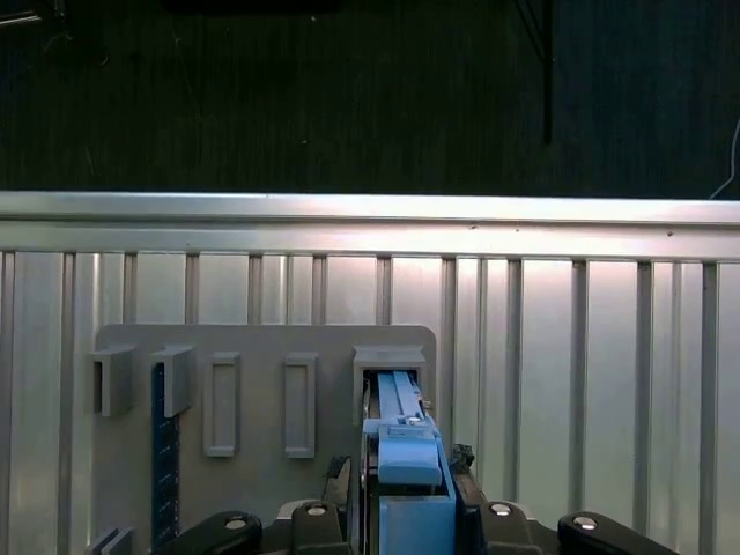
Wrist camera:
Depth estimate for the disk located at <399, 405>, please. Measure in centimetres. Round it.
Its depth is about 18 centimetres.
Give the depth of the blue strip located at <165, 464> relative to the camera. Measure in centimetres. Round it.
About 26 centimetres from the camera.
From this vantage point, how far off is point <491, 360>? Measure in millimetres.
About 280 millimetres from the camera.
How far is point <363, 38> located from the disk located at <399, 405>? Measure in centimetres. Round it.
About 112 centimetres.
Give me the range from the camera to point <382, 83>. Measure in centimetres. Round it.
It's roughly 110 centimetres from the lens.
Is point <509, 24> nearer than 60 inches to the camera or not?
yes
